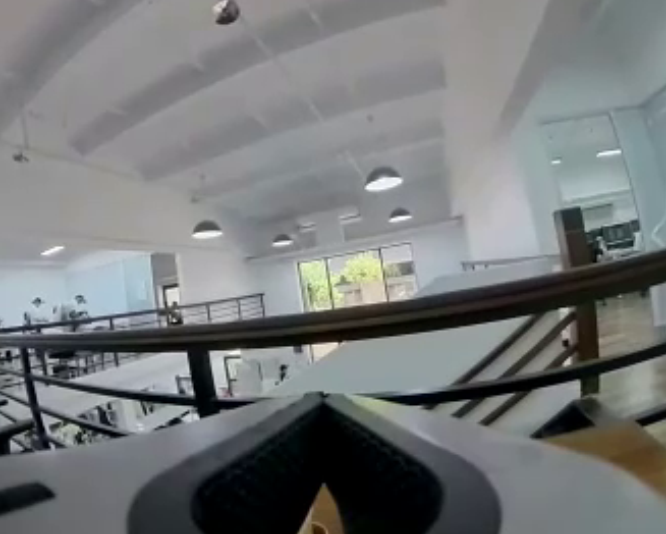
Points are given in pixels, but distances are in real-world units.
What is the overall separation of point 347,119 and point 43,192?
17.028 ft

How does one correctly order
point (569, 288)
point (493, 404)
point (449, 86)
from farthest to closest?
point (449, 86) → point (493, 404) → point (569, 288)

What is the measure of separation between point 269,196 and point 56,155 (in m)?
4.090

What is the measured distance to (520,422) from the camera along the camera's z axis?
6.317 feet

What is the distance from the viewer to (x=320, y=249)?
6337 mm

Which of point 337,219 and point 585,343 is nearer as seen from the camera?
point 585,343

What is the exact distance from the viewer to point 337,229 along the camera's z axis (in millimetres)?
6296

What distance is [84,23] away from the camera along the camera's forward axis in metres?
1.944

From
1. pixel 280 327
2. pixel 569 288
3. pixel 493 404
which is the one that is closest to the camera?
pixel 569 288

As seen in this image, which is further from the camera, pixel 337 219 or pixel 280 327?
pixel 337 219

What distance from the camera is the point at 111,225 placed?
4.678 metres

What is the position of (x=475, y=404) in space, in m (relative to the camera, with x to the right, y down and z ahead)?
(1.038, 1.010, 2.047)

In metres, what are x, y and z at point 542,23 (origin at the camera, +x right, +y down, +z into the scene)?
(1.103, -1.242, 1.140)

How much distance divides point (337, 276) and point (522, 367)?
15.088 ft

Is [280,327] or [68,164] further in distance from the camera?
[68,164]

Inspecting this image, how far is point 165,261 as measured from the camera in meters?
5.563

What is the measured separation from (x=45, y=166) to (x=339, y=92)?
489.2 centimetres

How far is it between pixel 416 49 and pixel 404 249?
144.62 inches

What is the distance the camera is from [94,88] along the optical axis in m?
2.912

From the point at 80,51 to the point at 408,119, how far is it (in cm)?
480.8

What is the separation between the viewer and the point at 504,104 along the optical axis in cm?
209.3

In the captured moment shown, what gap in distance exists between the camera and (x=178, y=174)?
5079 millimetres

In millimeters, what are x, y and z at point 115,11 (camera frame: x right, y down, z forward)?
(-1978, -2302, 1884)
